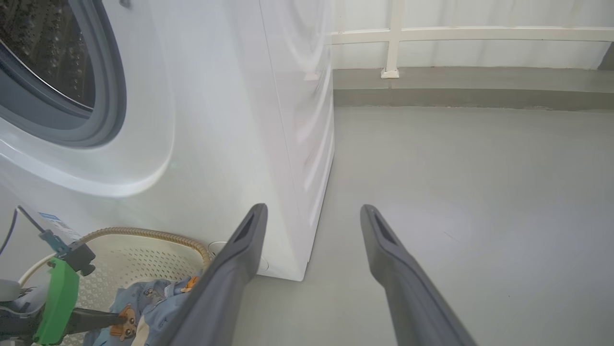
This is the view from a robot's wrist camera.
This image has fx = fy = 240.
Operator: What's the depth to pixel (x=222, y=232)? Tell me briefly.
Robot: Its depth is about 36.3 centimeters.
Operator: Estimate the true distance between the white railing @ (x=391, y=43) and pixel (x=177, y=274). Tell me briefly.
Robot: ~107.0 centimeters
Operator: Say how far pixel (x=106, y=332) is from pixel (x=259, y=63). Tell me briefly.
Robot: Somewhere around 43.0 centimeters.
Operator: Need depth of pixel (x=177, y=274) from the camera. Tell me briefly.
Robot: I'd estimate 45.8 centimeters.
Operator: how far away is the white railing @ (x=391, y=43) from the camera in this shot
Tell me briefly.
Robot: About 93.4 centimeters from the camera.
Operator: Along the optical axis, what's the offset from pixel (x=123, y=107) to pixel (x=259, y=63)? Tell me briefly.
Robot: Around -5.9 centimeters, I think.
